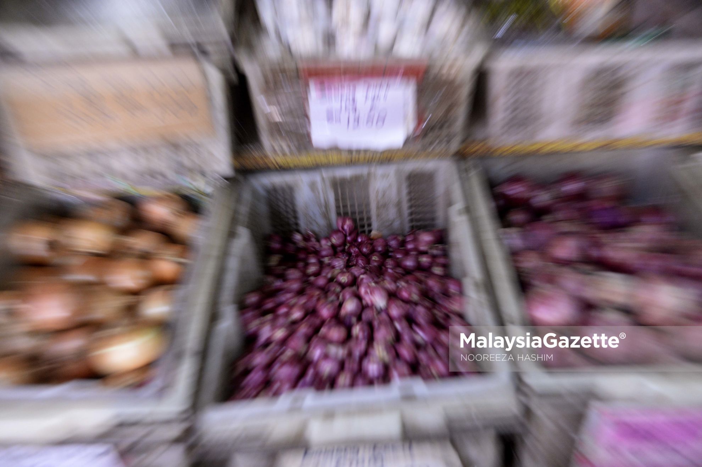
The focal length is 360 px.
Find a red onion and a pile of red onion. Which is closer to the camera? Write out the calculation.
Red onion: pixel (552, 307), depth ≈ 47.7 cm
Pile of red onion: pixel (348, 312), depth ≈ 58.3 cm
Compare the depths: 47.7 < 58.3
Answer: red onion
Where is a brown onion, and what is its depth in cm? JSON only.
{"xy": [126, 348], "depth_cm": 49.2}
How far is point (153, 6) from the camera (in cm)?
45.7
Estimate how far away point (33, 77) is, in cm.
48.6
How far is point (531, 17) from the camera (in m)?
0.510
